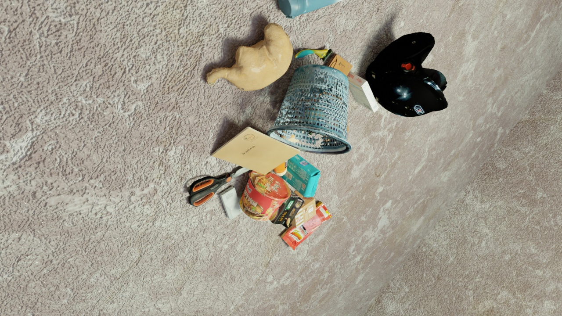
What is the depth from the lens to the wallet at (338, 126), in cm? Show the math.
Edges: (347, 110), (347, 143)
Physical span across the view ~ 11.1 cm
Span in pixels = 143 - 110 = 33 px
Focal length ~ 400 px
Distance from the camera = focal length * physical span / span in pixels = 400 * 11.1 / 33 = 134.5 cm
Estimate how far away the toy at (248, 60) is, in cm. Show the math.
Edges: (209, 84), (281, 26)
Physical span across the view ~ 22.1 cm
Span in pixels = sqrt((281 - 209)**2 + (84 - 26)**2) = 92 px
Distance from the camera = focal length * physical span / span in pixels = 400 * 22.1 / 92 = 96.1 cm
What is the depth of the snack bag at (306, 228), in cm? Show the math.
Edges: (286, 243), (326, 207)
Physical span across the view ~ 21.0 cm
Span in pixels = sqrt((326 - 286)**2 + (243 - 207)**2) = 54 px
Distance from the camera = focal length * physical span / span in pixels = 400 * 21.0 / 54 = 155.6 cm
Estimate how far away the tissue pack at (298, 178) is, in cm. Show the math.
Edges: (286, 164), (316, 187)
Physical span across the view ~ 12.2 cm
Span in pixels = sqrt((316 - 286)**2 + (187 - 164)**2) = 38 px
Distance from the camera = focal length * physical span / span in pixels = 400 * 12.2 / 38 = 128.4 cm
